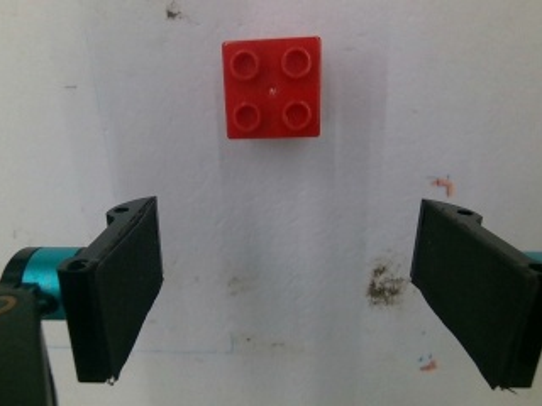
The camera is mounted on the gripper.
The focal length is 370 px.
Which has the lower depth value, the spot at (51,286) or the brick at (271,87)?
spot at (51,286)
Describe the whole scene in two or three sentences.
A red toy brick with four round studs sits on a pale, flat surface marked with dark smudges and a few coloured specks. Two black gripper fingers reach in from the left and right, with teal parts behind them. Nothing is held between the fingers.
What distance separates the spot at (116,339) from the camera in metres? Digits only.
0.072
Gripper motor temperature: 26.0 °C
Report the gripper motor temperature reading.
26.0 °C
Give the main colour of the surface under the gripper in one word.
White
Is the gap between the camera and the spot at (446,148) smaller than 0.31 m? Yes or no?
Yes.
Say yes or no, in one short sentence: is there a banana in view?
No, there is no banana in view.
